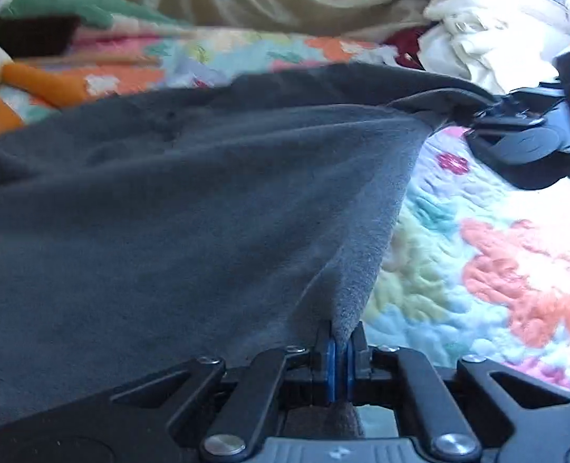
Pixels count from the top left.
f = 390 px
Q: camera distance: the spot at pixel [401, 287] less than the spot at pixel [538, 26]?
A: yep
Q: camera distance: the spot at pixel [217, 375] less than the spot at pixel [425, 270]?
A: yep
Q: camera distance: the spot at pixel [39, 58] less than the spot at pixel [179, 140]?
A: nope
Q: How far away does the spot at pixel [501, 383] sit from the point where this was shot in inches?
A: Somewhere near 3.0in.
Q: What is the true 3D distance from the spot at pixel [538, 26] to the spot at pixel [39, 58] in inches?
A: It comes to 60.9in.
